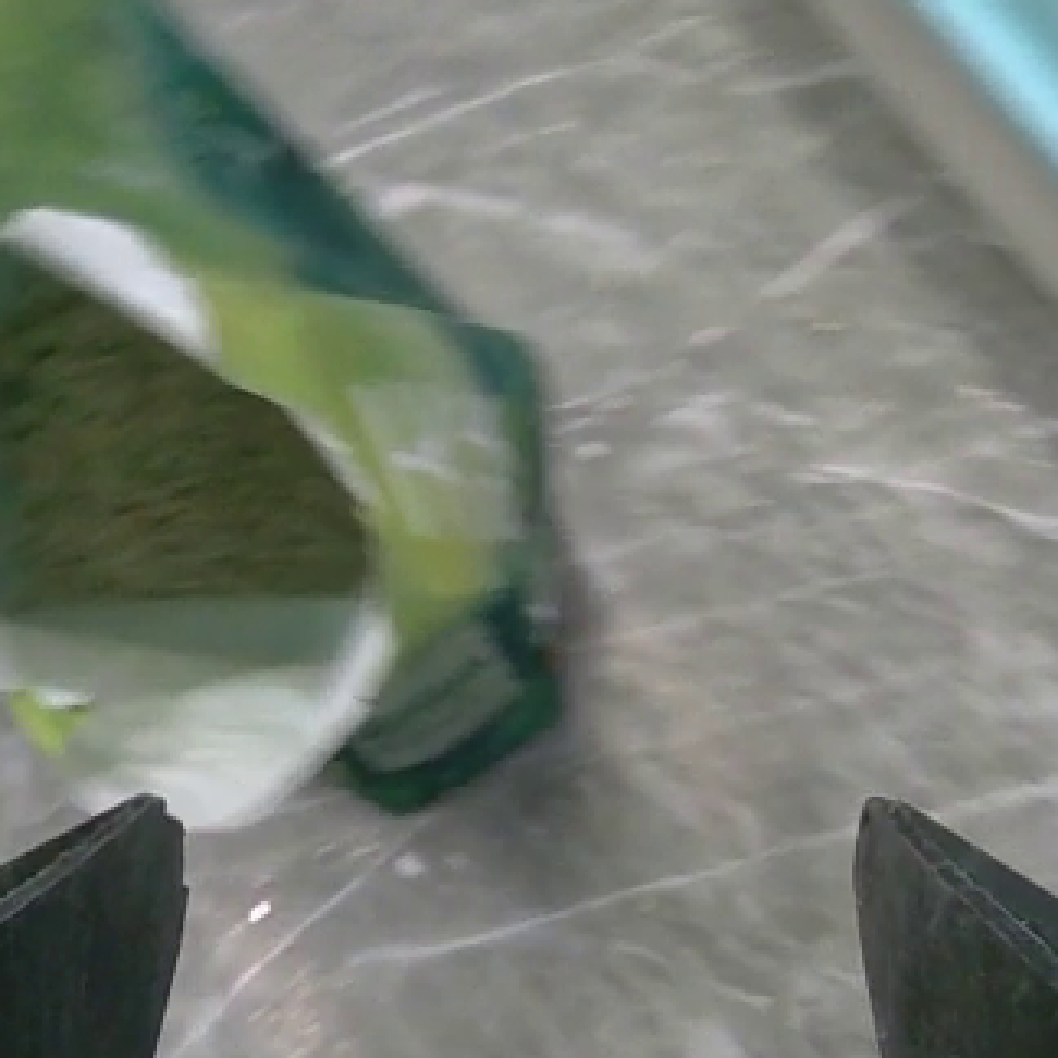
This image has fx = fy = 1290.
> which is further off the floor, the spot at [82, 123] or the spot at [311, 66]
It's the spot at [82, 123].
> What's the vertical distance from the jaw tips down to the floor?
The tips are 221 mm up.
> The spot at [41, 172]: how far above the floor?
Its height is 223 mm.
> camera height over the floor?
The camera is at 367 mm.
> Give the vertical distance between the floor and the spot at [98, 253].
It's 222 mm up.
